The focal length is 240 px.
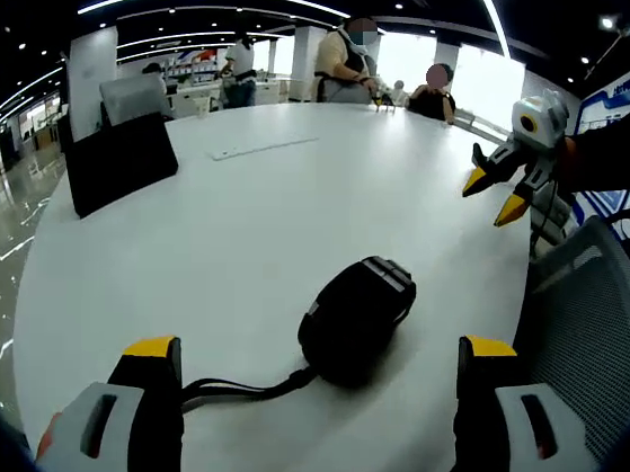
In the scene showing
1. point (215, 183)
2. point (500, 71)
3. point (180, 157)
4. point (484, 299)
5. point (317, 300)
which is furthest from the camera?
point (500, 71)

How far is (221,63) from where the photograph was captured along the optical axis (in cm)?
451.8

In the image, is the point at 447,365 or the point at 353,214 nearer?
the point at 447,365

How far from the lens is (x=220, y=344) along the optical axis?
0.175 meters

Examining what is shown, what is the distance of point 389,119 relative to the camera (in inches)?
42.11

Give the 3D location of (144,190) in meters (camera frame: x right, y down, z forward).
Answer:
(-0.311, -0.079, 0.348)

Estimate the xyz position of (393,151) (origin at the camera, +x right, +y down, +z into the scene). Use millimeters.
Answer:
(224, -242, 626)

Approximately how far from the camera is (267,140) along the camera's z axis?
1.905ft

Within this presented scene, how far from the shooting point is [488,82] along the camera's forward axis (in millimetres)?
3125

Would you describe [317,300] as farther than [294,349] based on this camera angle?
No

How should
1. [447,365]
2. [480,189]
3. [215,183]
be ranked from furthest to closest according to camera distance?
[215,183]
[480,189]
[447,365]

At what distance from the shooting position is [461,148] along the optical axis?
87.2 centimetres

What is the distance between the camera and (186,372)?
14.8 centimetres

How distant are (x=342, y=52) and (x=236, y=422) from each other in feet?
5.467

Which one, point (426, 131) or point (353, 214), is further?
point (426, 131)

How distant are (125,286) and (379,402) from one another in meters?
0.270

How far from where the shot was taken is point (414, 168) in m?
0.535

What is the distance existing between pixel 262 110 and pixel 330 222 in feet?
2.787

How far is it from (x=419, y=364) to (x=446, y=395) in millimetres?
41

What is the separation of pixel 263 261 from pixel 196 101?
0.851 m

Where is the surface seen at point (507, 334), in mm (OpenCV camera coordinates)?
(218, 115, 190)

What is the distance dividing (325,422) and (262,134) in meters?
0.669

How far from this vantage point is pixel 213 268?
0.238m
